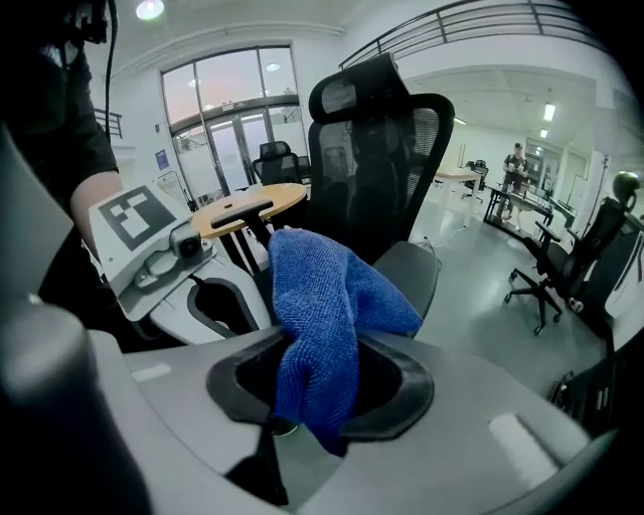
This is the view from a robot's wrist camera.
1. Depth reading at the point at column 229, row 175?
As far as I can tell, the point at column 229, row 175 is 3417 mm from the camera.
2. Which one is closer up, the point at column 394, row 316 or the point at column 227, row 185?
Comparing the point at column 394, row 316 and the point at column 227, row 185, the smaller distance from the camera belongs to the point at column 394, row 316.
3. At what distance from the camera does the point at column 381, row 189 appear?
From the viewpoint of this photo, the point at column 381, row 189 is 388 mm away.
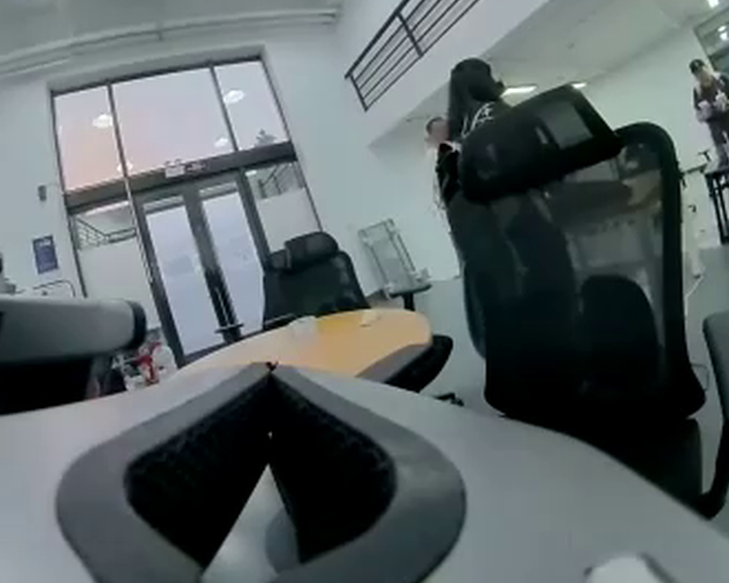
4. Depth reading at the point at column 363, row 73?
As far as I can tell, the point at column 363, row 73 is 4474 mm from the camera.
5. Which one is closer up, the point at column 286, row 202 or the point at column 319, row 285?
Comparing the point at column 286, row 202 and the point at column 319, row 285, the smaller distance from the camera belongs to the point at column 319, row 285.
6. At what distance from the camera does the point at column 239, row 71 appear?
From the viewpoint of this photo, the point at column 239, row 71 is 4158 mm away.
